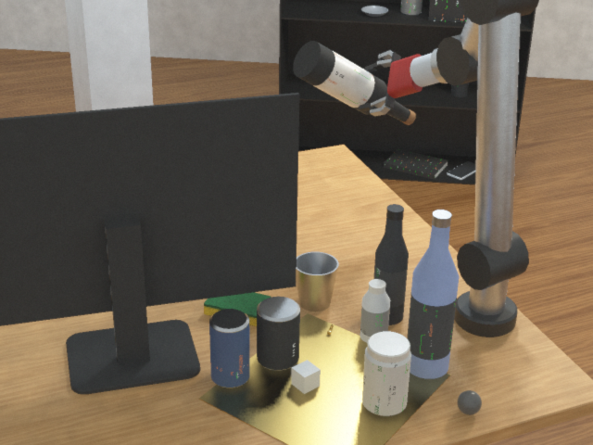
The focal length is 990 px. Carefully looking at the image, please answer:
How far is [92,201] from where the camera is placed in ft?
5.12

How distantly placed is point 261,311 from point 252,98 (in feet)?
1.19

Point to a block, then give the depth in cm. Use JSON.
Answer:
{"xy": [306, 376], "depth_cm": 163.3}

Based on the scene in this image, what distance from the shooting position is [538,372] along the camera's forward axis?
1.71 m

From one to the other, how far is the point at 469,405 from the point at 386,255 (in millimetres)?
315

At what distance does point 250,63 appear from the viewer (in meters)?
4.75

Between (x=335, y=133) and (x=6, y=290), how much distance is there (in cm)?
241.5

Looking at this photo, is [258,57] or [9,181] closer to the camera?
[9,181]

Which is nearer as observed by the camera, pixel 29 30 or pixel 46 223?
pixel 46 223

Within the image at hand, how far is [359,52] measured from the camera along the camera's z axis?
3710mm

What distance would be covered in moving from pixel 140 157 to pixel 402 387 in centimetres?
55.5

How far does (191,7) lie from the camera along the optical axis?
4.67 m

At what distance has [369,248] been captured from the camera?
2.07 metres

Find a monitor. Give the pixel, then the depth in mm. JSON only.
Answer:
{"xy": [145, 223], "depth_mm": 1604}

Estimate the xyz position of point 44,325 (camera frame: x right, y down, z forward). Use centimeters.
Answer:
(-46.3, 19.0, 180.8)

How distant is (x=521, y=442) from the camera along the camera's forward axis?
8.026 feet

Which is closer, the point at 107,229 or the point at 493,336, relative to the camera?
the point at 107,229

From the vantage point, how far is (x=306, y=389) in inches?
64.82

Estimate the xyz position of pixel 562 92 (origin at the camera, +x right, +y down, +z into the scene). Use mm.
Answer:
(1215, -594, 4494)
